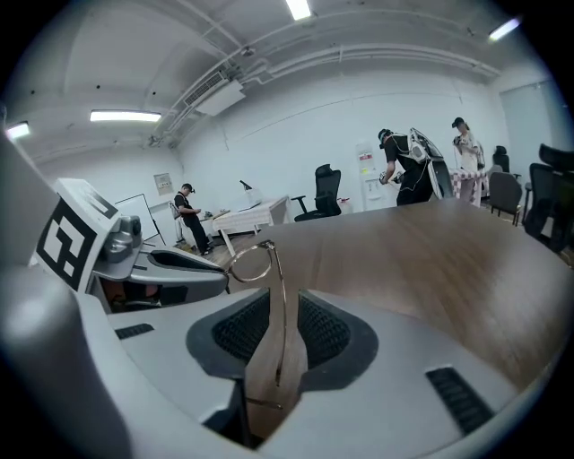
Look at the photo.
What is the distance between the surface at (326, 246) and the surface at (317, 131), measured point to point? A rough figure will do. 230 cm.
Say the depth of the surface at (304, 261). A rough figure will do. 43 cm.
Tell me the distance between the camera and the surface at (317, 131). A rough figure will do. 201 cm.
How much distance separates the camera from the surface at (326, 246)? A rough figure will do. 47 cm.
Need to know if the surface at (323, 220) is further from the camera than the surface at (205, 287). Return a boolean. True
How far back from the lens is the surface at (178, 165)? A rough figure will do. 311 cm.
